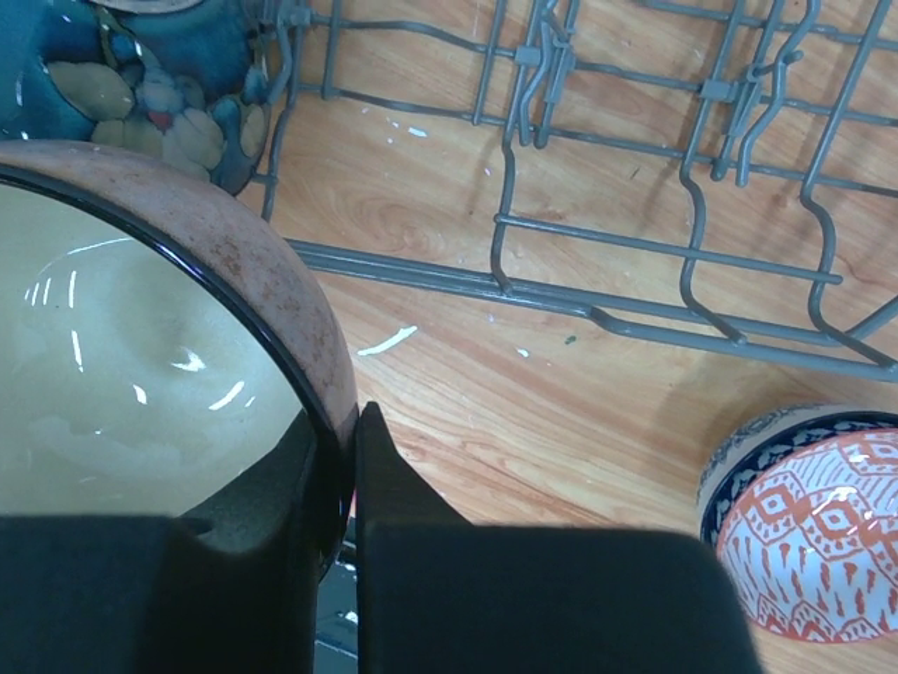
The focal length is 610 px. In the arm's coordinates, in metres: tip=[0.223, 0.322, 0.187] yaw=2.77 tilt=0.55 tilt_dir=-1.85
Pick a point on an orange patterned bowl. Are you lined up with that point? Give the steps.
Orange patterned bowl: at (842, 548)
Where the gripper would land: (375, 269)
Error right in the image: about 0.247 m
Error up in the image: about -0.138 m
Image right, in the arm's axes = (cos(yaw), sin(yaw)) = (cos(2.77), sin(2.77)) = (-0.932, 0.363)
Image up, in the arm's axes = (-sin(yaw), cos(yaw)) = (-0.363, -0.932)
Move = error right * image right + error up * image up = 0.247 * (-0.932, 0.363) + (-0.138) * (-0.363, -0.932) = (-0.180, 0.218) m
New position = tip + move = (0.223, 0.322) + (-0.180, 0.218) = (0.043, 0.540) m
Distance to move = sqrt((-0.180)^2 + 0.218^2) = 0.283 m
Lined up (within 0.02 m)? 0.283 >= 0.02, so no
